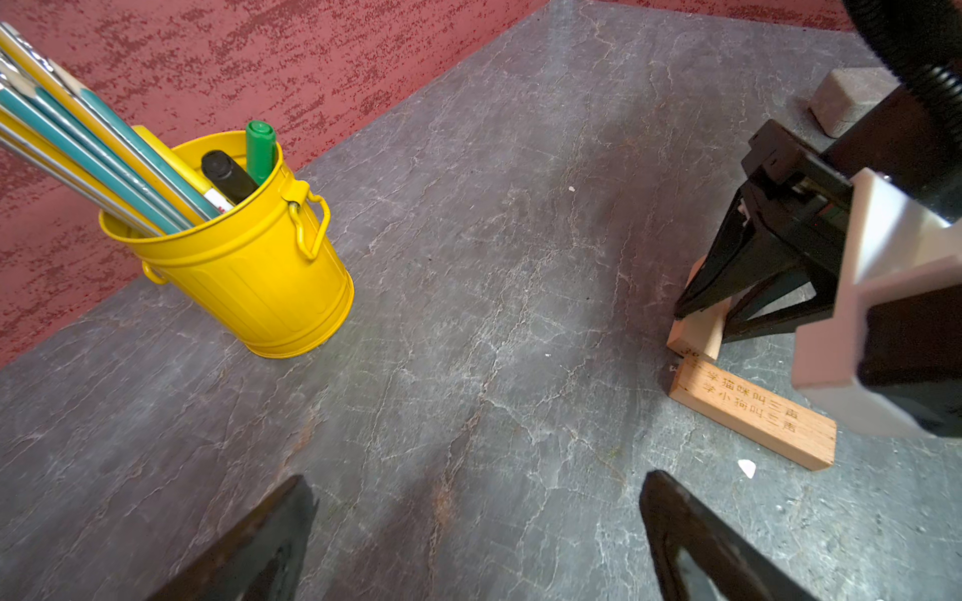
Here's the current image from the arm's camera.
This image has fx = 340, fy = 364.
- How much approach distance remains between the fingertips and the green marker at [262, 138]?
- Approximately 143 millimeters.
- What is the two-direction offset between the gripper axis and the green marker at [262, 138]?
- Shift 120 millimeters left and 77 millimeters up.
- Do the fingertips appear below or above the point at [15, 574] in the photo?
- The fingertips appear above the point at [15, 574] in the photo.
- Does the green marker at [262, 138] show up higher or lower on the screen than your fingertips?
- In the shot, the green marker at [262, 138] appears higher than the fingertips.
